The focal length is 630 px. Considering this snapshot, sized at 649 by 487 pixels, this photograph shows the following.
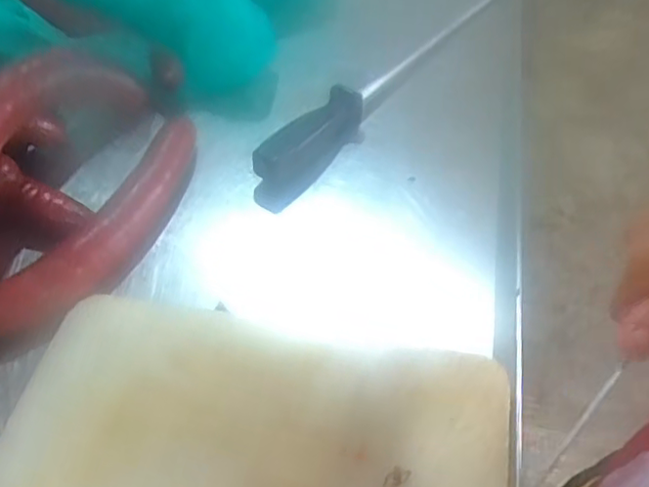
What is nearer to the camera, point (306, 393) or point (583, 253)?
point (306, 393)

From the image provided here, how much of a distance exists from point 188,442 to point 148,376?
5.2 cm

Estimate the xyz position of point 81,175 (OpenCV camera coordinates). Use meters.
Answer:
(-0.216, -0.061, 0.561)

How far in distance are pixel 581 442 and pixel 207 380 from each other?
1164 millimetres

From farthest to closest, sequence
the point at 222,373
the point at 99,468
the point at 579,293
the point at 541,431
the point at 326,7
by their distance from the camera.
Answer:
the point at 579,293, the point at 541,431, the point at 326,7, the point at 222,373, the point at 99,468

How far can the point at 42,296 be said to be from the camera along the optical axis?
0.44m

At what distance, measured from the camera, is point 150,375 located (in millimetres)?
396

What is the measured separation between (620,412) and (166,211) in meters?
1.20

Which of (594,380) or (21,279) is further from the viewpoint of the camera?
(594,380)

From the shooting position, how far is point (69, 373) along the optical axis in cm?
39.9

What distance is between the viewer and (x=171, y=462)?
0.36 metres

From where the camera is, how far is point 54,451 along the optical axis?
0.36 meters

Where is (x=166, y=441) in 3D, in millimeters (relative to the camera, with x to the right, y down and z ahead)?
(-93, 117, 369)

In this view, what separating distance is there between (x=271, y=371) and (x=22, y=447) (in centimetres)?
15.2

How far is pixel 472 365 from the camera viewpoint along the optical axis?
0.41 meters

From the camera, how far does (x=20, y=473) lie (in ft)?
1.17

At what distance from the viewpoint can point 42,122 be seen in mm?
549

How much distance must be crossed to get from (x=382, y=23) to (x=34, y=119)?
0.44m

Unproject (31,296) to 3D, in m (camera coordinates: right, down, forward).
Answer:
(-0.204, 0.037, 0.437)

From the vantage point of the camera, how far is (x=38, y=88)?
52.4 cm

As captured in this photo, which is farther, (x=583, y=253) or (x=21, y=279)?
(x=583, y=253)

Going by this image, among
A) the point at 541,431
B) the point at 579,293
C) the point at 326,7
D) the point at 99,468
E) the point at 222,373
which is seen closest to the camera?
the point at 99,468

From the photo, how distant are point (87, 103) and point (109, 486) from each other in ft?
1.14
